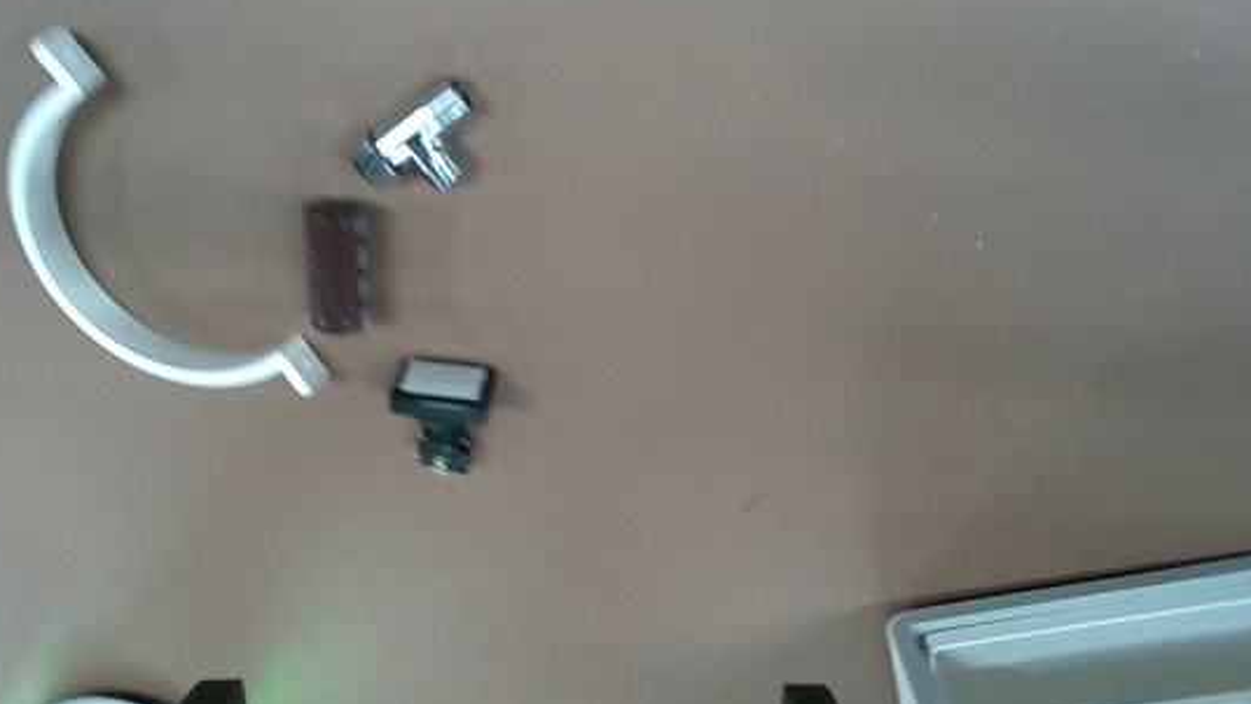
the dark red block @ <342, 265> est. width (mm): 32
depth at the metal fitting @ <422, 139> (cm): 40.1
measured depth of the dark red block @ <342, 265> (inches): 17.0
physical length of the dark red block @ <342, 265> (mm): 65
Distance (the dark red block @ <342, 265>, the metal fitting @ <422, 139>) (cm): 7.4
